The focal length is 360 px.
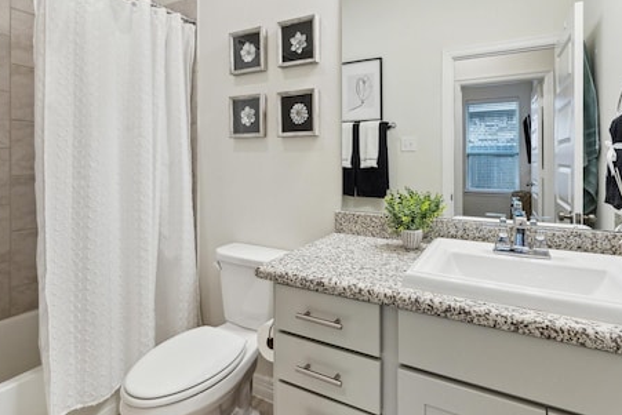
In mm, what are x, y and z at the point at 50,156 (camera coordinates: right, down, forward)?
(-996, -200, 1342)

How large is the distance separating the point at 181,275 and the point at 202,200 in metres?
0.41

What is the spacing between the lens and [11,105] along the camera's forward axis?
182cm

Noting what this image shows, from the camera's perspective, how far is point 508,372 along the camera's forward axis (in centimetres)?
80

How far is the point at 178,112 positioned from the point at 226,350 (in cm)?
116

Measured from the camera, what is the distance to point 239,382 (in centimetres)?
141

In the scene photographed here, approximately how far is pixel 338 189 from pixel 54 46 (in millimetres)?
1261

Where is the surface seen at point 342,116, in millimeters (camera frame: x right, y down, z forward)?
(138, -403, 1526)

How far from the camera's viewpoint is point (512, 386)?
80 cm

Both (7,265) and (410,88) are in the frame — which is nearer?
(410,88)

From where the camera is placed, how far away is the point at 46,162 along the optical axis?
4.37 feet

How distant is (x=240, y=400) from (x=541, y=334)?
133 cm

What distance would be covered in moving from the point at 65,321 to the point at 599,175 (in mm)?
2009

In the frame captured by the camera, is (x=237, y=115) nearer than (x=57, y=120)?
No

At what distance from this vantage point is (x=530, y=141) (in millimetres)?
1241

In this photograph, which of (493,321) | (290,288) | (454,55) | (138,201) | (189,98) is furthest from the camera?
(189,98)

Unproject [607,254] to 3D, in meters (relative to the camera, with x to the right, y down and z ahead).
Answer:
(0.94, 0.14, 1.14)

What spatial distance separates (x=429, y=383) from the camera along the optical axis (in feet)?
2.94

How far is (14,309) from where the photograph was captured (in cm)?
194

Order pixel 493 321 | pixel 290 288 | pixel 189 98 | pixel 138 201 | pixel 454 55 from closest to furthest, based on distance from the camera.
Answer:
1. pixel 493 321
2. pixel 290 288
3. pixel 454 55
4. pixel 138 201
5. pixel 189 98

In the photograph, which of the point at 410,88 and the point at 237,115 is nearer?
the point at 410,88

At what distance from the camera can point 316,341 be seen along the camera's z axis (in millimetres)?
1064

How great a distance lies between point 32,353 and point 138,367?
109 centimetres
